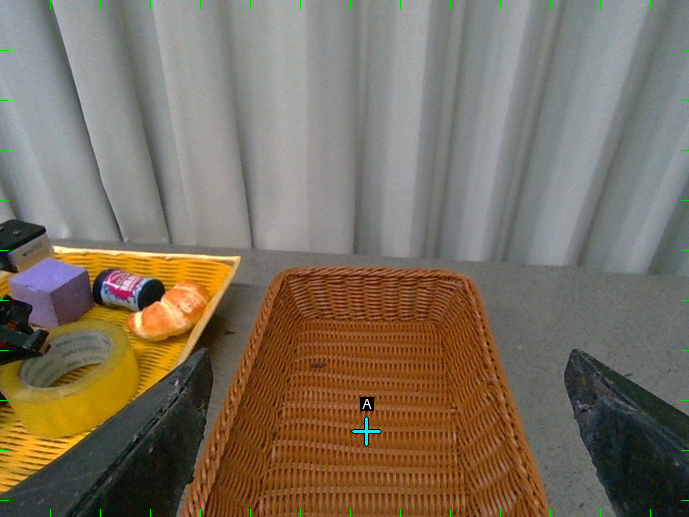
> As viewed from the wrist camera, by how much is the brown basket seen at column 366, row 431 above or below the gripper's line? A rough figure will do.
262 mm down
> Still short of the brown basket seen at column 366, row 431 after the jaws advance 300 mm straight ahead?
No
